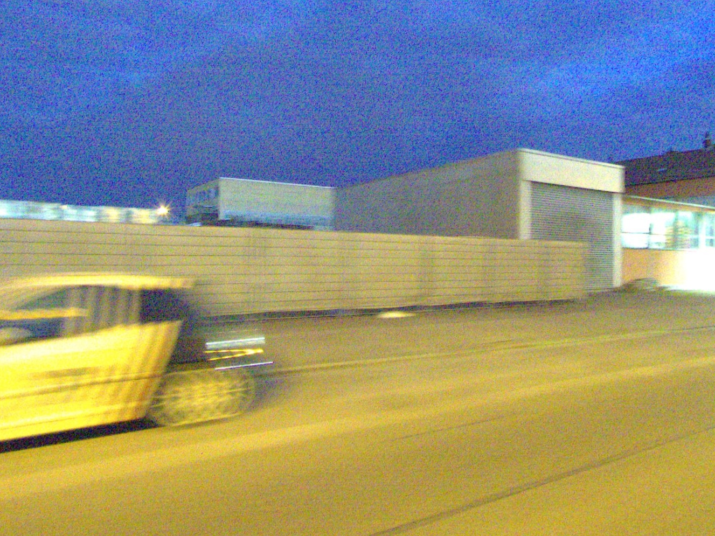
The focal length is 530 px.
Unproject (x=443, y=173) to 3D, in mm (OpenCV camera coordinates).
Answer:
(4062, -4264, 24970)

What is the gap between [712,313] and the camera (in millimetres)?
16966

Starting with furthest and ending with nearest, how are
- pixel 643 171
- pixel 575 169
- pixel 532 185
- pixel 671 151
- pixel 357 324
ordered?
1. pixel 671 151
2. pixel 643 171
3. pixel 575 169
4. pixel 532 185
5. pixel 357 324

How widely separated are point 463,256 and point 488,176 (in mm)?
8199

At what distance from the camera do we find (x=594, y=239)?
23923mm

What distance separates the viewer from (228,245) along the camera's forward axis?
11627 mm

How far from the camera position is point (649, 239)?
2643 centimetres

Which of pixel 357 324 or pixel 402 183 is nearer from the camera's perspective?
pixel 357 324

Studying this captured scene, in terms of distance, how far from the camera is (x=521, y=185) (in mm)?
21207

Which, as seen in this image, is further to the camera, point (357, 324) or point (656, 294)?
point (656, 294)

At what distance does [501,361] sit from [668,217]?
24021 mm

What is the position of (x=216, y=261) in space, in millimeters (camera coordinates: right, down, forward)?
(-3087, -138, 11504)

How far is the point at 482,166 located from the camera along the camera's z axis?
22.9 meters

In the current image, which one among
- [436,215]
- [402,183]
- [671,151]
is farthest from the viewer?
[671,151]

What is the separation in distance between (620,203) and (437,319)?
15982mm

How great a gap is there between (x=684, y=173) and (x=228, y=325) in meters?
46.8

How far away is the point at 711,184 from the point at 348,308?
39.3 meters

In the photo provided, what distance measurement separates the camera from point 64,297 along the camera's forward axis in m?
4.54

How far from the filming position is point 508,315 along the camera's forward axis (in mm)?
14517

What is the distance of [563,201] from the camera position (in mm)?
22651

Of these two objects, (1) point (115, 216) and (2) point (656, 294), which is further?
(1) point (115, 216)

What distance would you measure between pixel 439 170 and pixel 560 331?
14.4m

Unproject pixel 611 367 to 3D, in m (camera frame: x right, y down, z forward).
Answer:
(3.79, 1.42, 8.09)
